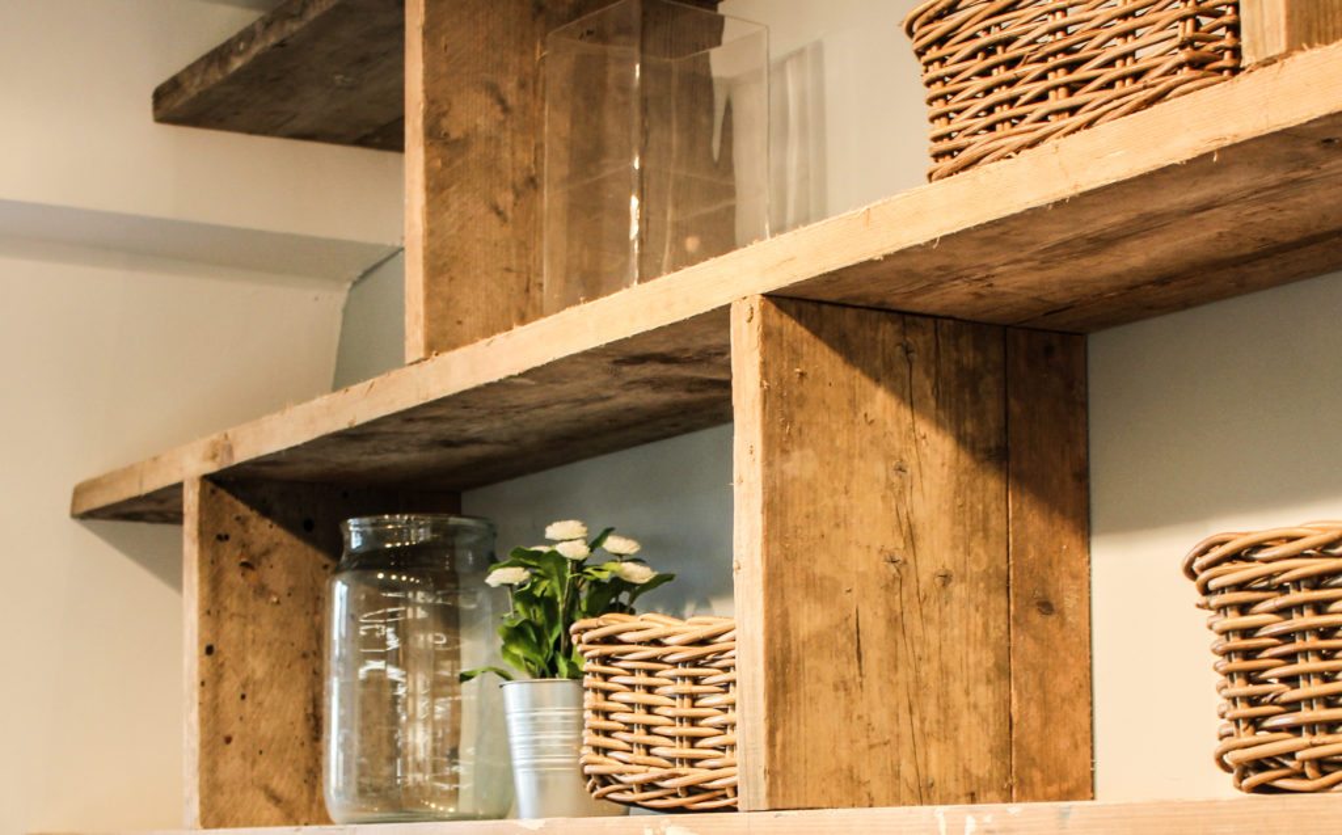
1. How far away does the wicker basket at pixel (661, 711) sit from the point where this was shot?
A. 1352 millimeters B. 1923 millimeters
B.
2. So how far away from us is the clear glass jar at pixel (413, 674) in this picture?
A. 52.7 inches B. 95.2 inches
B.
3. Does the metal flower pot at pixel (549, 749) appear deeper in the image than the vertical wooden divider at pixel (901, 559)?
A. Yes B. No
A.
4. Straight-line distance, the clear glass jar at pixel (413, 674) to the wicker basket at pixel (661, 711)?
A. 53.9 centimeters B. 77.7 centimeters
A.
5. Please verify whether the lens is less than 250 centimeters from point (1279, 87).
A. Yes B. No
A.
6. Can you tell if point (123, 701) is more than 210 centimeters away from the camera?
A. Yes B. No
A.
